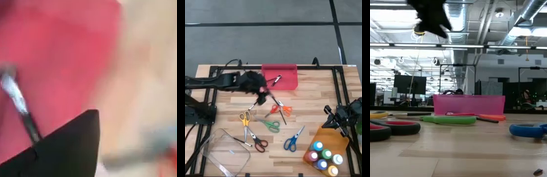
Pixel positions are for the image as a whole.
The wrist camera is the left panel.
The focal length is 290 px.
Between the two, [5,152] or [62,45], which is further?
[62,45]

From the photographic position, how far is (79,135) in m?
0.081

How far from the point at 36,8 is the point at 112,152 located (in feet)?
0.777

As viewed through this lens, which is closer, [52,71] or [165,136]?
[165,136]

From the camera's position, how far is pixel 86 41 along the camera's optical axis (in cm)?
40.4

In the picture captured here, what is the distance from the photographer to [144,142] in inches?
13.30

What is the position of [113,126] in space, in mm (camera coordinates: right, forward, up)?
(31, 350, -45)

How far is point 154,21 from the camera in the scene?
1.332 feet

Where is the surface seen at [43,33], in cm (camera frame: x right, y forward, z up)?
(-6.0, 41.8, 7.6)

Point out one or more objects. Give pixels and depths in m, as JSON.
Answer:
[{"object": "thin dark brush", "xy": [17, 101], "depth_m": 0.373}]

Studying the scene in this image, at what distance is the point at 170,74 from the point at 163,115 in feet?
0.185

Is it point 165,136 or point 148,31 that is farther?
point 148,31

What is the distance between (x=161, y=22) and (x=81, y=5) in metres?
0.116

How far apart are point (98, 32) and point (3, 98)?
14.9cm

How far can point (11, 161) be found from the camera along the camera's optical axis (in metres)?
0.069

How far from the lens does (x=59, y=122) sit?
1.187ft

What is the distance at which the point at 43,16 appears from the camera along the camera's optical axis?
430 mm

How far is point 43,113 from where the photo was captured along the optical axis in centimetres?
36.9
